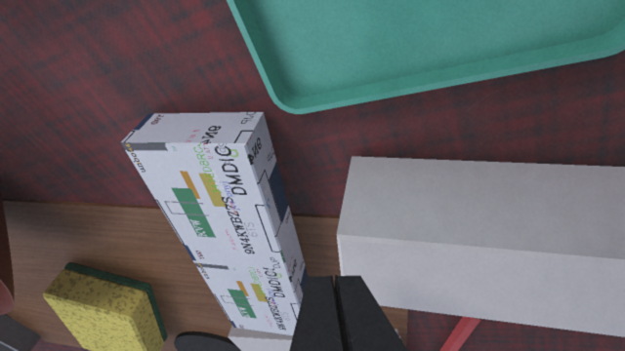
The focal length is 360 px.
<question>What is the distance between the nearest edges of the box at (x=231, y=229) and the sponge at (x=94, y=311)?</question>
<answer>3.1 in.</answer>
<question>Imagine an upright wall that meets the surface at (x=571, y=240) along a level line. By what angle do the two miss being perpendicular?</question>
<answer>90°.</answer>
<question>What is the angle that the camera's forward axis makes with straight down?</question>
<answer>44°.</answer>
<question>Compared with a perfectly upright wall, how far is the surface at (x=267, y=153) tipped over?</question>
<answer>0°.</answer>
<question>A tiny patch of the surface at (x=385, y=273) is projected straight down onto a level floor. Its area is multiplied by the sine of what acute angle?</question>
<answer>90°.</answer>
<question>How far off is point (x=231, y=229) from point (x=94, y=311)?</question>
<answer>6.8 in.</answer>
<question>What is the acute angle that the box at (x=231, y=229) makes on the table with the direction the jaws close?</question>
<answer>81°.</answer>
